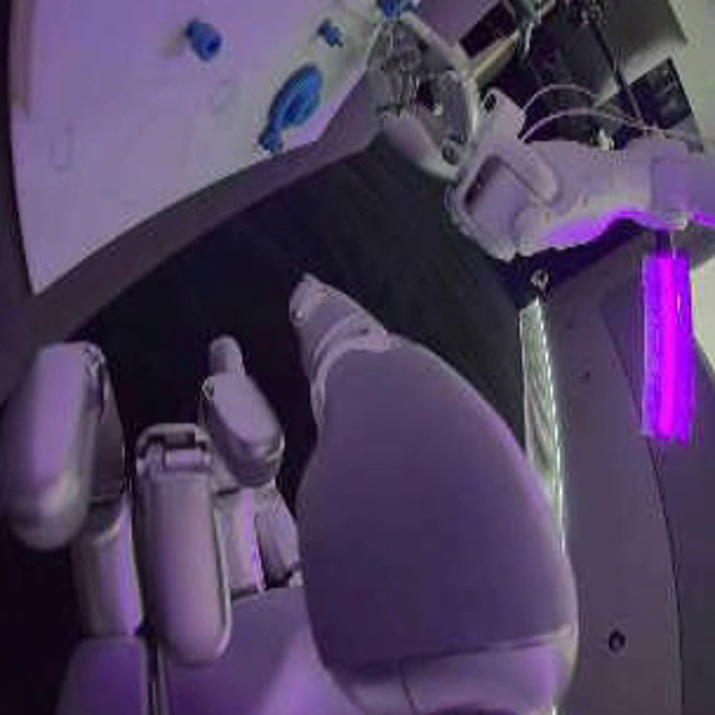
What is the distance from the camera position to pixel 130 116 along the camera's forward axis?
124 millimetres

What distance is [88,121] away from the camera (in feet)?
0.328

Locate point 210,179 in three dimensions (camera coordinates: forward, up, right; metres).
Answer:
(0.259, 0.136, -0.132)

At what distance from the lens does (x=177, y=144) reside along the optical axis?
7.09 inches

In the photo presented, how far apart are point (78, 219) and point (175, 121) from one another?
7.7 cm

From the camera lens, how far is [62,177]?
106 mm

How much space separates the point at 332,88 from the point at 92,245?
292 millimetres

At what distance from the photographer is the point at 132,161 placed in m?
0.150

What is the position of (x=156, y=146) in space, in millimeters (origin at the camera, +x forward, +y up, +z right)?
(161, 112, -123)

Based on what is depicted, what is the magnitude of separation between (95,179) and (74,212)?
20mm

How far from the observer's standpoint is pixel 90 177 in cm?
12.5

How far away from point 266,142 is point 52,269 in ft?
0.701

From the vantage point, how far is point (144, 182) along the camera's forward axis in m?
0.175

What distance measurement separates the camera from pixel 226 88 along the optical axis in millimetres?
180

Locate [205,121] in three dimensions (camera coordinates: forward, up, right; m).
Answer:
(0.188, 0.139, -0.103)

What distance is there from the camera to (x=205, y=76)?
0.153 m
